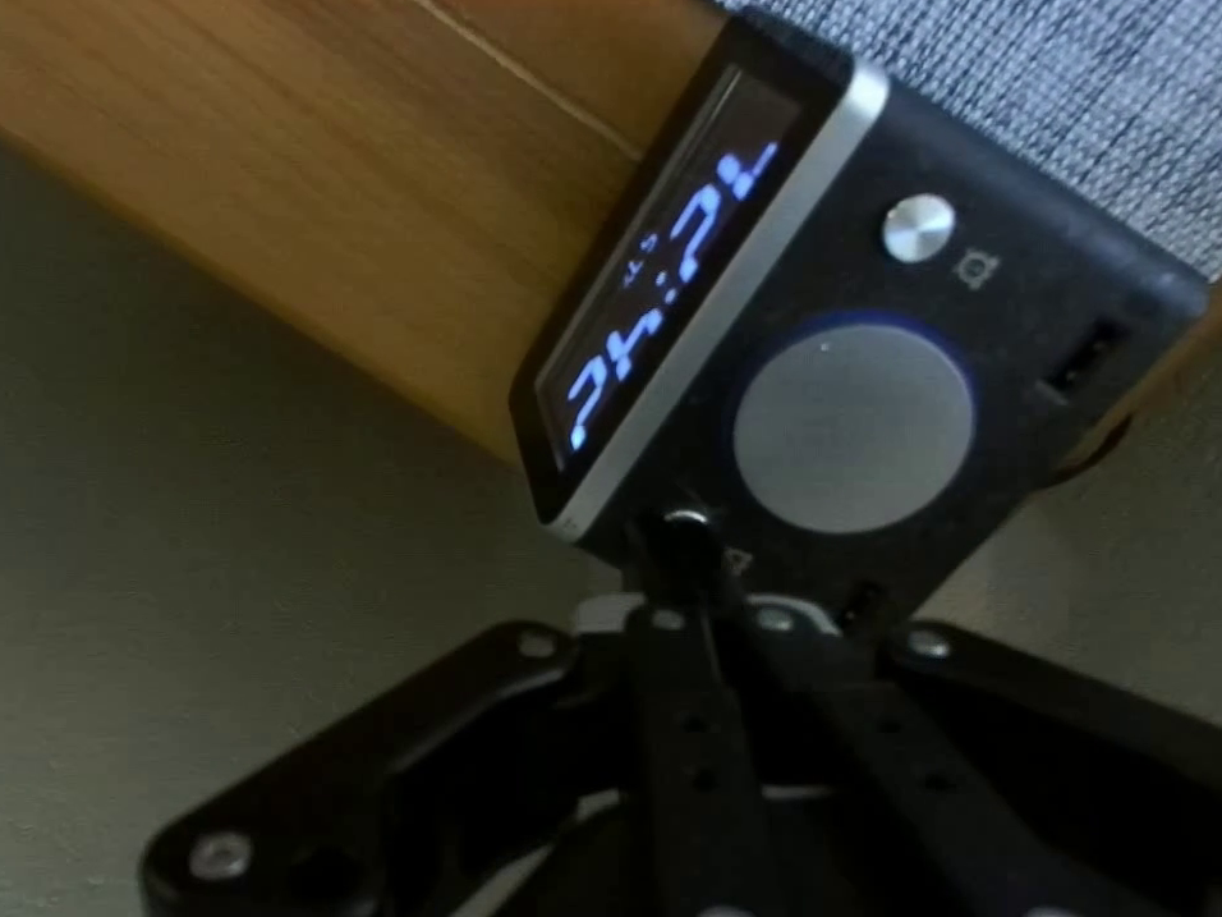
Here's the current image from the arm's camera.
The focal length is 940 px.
Width across the large round grey button near (857, 407), please. I need it in meters. 0.039 m
So how far is the large round grey button near (857, 407) from the alarm clock near (857, 324)? I need it in meters. 0.014 m
